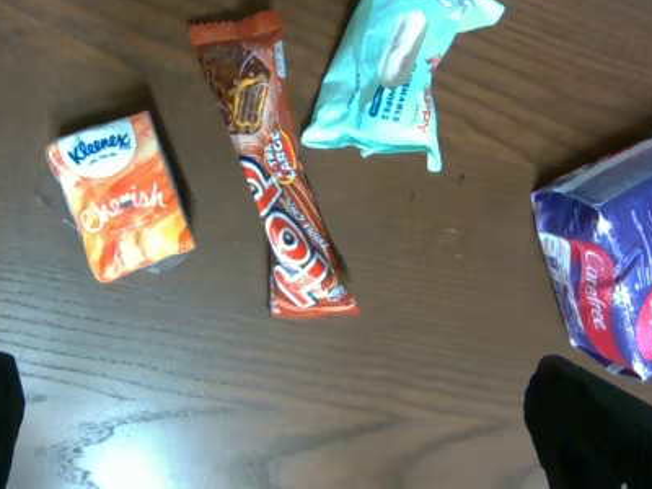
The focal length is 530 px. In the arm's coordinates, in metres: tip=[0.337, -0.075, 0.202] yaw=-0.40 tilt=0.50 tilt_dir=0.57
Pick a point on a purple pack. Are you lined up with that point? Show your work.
Purple pack: at (647, 242)
Spot straight below the gripper: (166, 248)
Gap right in the picture ≈ 0.282 m
Gap up in the picture ≈ -0.001 m
Picture right, in the arm's axes = (cos(yaw), sin(yaw)) = (cos(-0.40), sin(-0.40)) = (0.921, -0.389)
Picture up, in the arm's axes = (-sin(yaw), cos(yaw)) = (0.389, 0.921)
Move = gap right · picture right + gap up · picture up = 0.282 · (0.921, -0.389) + (-0.001) · (0.389, 0.921) = (0.259, -0.111) m
New position = tip + move = (0.337, -0.075) + (0.259, -0.111) = (0.596, -0.186) m
Length of the move = √(0.259² + (-0.111)²) = 0.282 m
Lined up (within 0.02 m)? 0.282 ≥ 0.02, so no
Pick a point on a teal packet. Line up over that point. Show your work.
Teal packet: at (419, 7)
Spot straight below the gripper: (166, 248)
Gap right in the picture ≈ 0.132 m
Gap up in the picture ≈ 0.127 m
Picture right, in the arm's axes = (cos(yaw), sin(yaw)) = (cos(-0.40), sin(-0.40)) = (0.921, -0.389)
Picture up, in the arm's axes = (-sin(yaw), cos(yaw)) = (0.389, 0.921)
Move = gap right · picture right + gap up · picture up = 0.132 · (0.921, -0.389) + 0.127 · (0.389, 0.921) = (0.171, 0.066) m
New position = tip + move = (0.337, -0.075) + (0.171, 0.066) = (0.508, -0.009) m
Length of the move = √(0.171² + 0.066²) = 0.183 m
Lined up before moving (within 0.02 m)? 0.183 ≥ 0.02, so no
